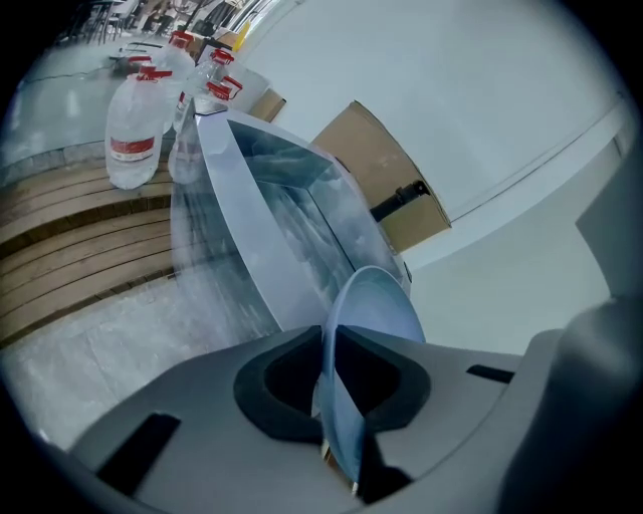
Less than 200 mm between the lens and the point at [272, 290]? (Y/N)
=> Y
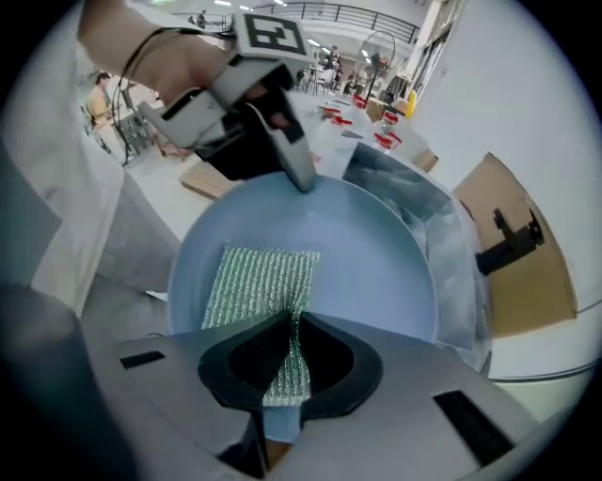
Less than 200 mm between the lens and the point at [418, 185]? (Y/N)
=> N
